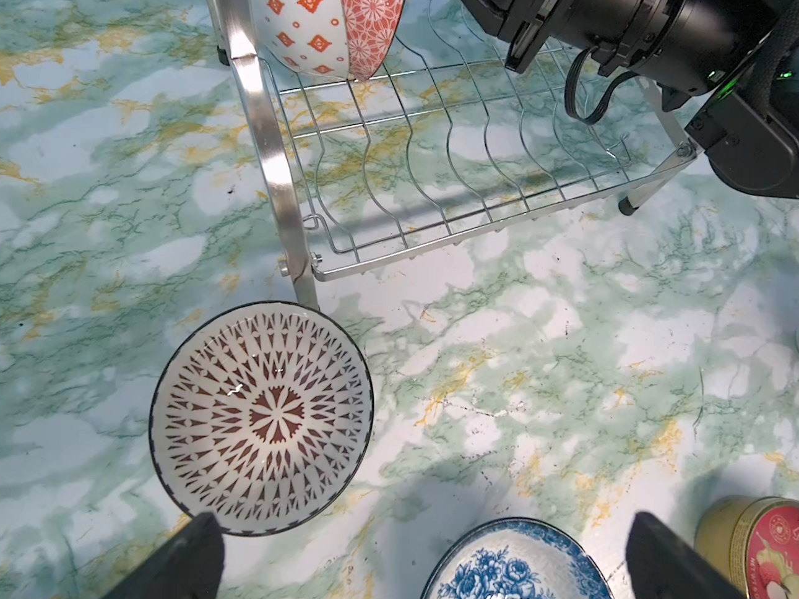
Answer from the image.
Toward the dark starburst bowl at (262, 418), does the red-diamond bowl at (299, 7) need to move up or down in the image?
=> down
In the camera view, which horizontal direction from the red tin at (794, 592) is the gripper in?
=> left
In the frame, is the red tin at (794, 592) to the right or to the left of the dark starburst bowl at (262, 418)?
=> right
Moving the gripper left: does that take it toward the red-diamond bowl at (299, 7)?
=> yes
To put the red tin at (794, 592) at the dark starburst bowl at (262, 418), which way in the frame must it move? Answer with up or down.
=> up
